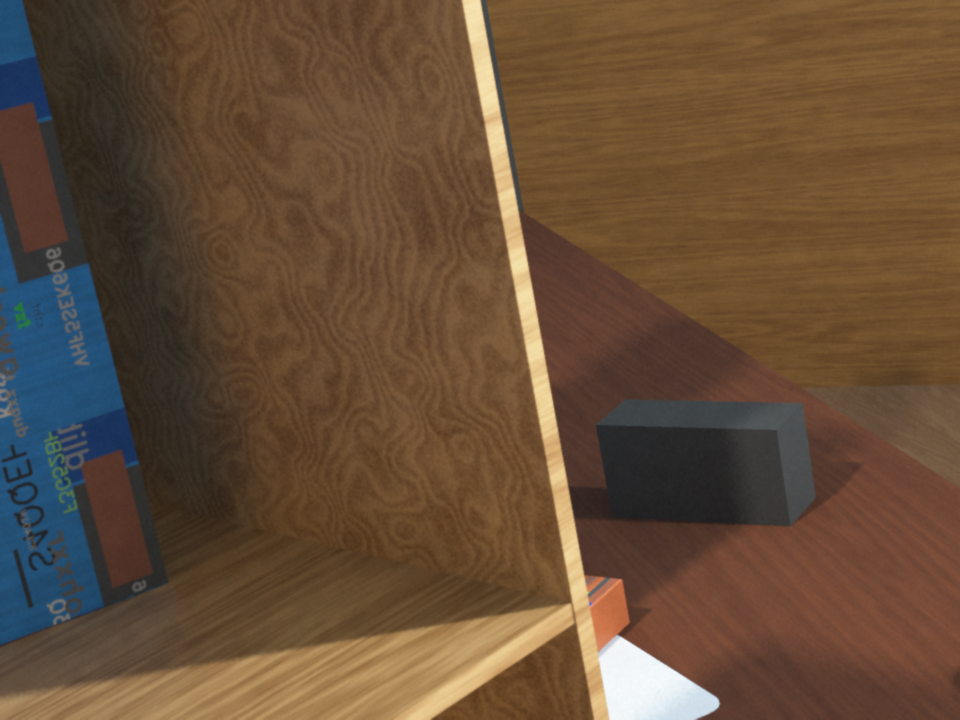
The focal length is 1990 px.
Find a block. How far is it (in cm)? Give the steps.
Pixel: (707, 461)
Opposite edges: (602, 460), (810, 465)
Apparent size = √((810 - 602)² + (465 - 460)²) = 208 px
True size ≈ 12.6 cm
Depth = focal length × true size / apparent size = 1990 × 12.6 / 208 = 120.5 cm
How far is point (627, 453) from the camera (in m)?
1.203
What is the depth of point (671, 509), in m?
1.202
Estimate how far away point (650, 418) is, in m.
1.200
